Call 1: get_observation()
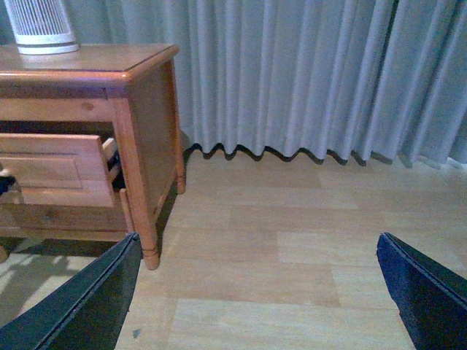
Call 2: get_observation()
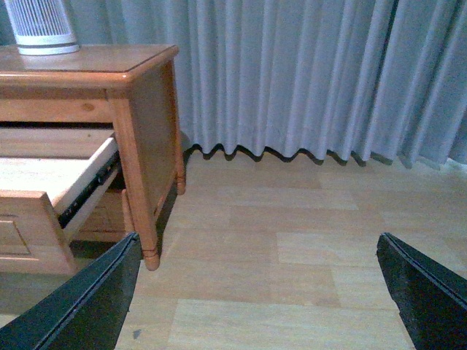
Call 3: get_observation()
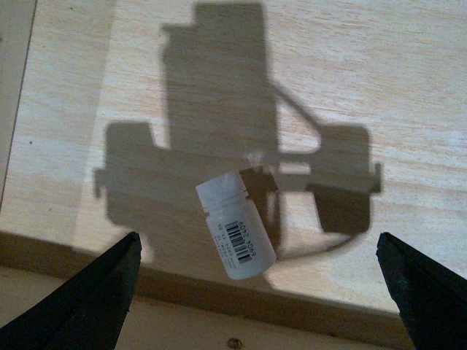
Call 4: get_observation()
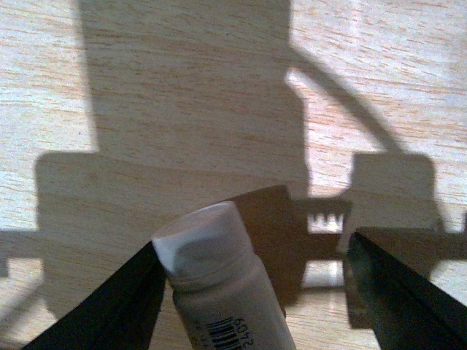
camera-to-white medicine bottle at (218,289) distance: 7.8 cm.
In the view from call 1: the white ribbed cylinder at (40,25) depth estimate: 65.0 cm.
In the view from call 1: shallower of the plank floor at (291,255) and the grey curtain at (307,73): The plank floor.
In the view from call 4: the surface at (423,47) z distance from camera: 9.3 cm.
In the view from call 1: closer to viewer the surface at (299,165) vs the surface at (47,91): The surface at (47,91).
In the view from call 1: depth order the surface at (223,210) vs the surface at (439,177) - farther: The surface at (439,177).
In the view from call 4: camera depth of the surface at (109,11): 9.5 cm.
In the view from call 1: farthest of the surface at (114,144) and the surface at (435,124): The surface at (435,124).
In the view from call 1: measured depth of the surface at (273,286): 72.3 cm.
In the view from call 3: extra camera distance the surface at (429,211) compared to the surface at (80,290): 8.4 cm.
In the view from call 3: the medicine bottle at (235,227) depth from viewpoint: 14.1 cm.
